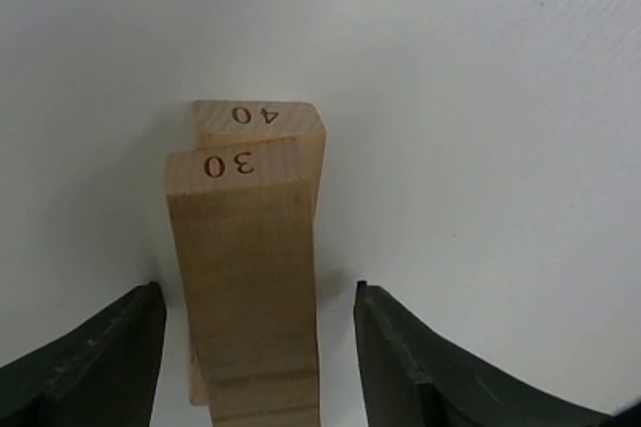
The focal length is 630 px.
1. How far away is the block @ (240, 199) from the hand's fingertips? Tell me briefly.
roughly 4.6 centimetres
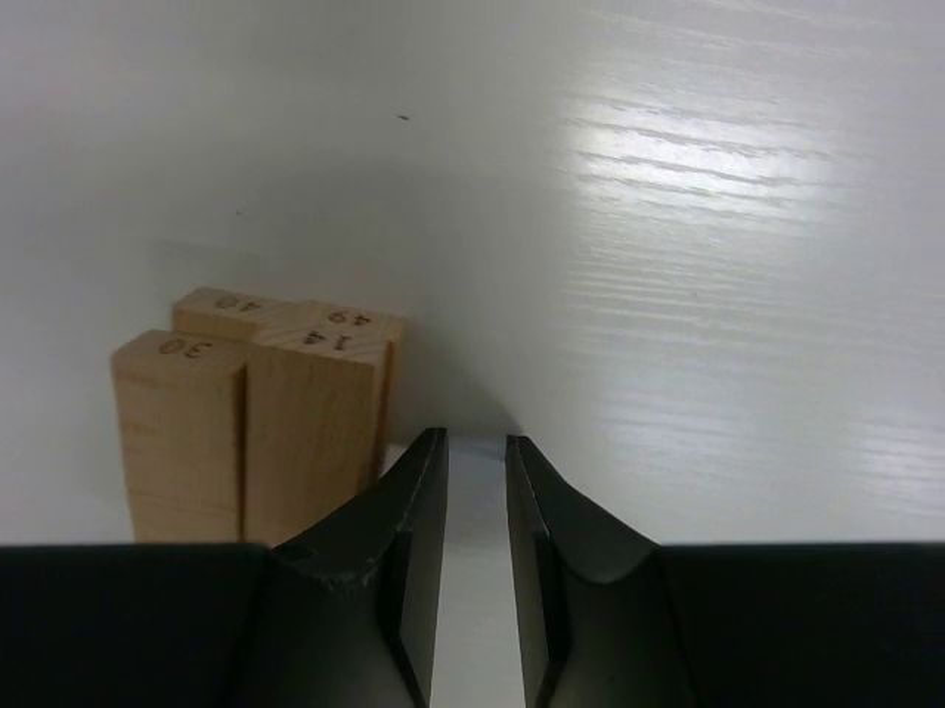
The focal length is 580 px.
2. How far away is the grain-faced block @ (179, 382) from the hand's fingertips? Tell me briefly.
roughly 6.9 centimetres
